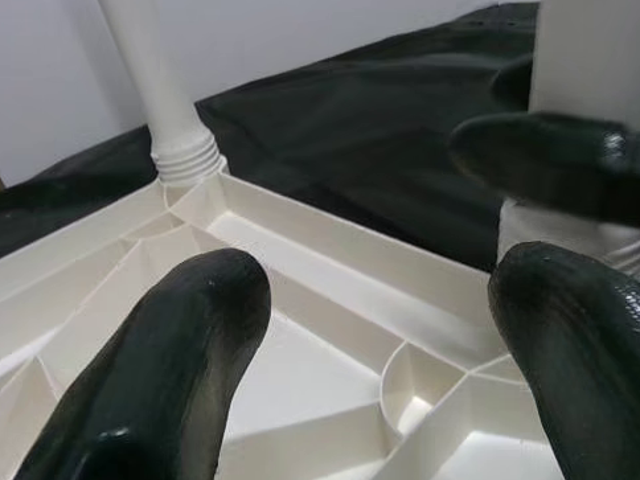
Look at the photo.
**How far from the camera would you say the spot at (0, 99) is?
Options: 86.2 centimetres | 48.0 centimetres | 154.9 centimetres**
48.0 centimetres

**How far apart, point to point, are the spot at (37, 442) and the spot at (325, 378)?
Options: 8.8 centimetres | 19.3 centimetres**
19.3 centimetres

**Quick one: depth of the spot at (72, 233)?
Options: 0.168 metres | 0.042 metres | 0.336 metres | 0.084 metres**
0.336 metres

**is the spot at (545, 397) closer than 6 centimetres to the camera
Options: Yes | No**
No

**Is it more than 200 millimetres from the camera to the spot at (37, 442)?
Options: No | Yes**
No

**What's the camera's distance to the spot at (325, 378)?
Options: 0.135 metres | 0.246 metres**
0.246 metres

